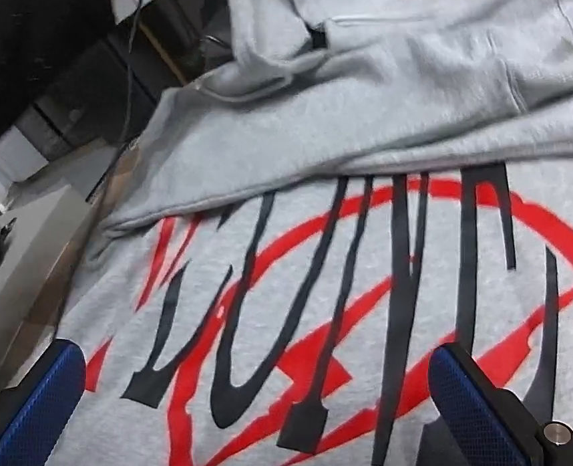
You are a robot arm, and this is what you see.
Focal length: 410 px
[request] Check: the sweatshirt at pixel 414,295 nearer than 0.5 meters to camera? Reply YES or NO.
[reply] YES
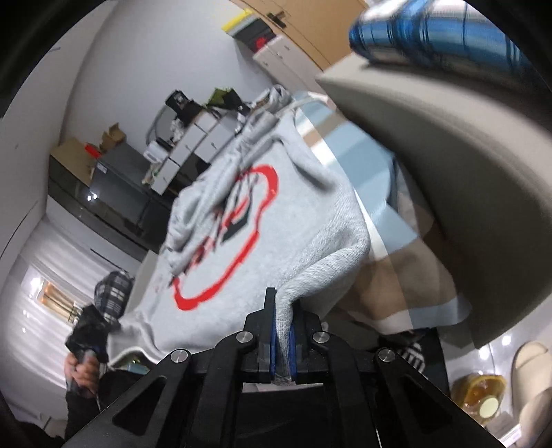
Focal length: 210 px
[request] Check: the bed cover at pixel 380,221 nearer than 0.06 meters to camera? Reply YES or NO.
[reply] NO
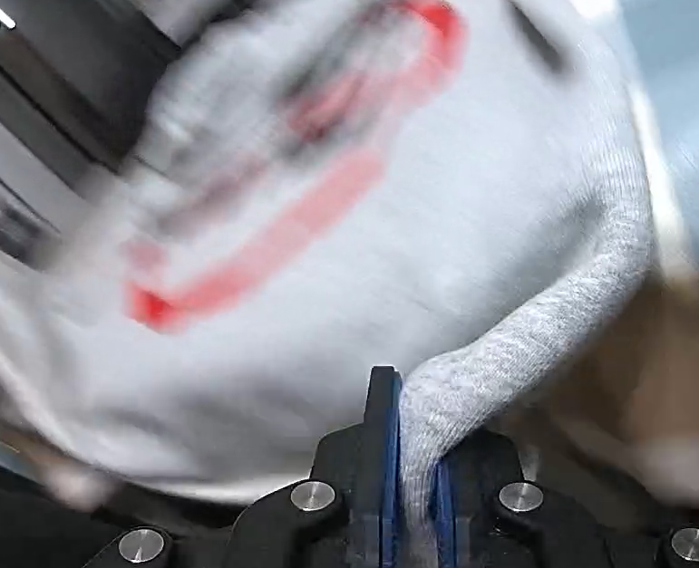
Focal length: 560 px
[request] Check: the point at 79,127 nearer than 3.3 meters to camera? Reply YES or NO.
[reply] YES
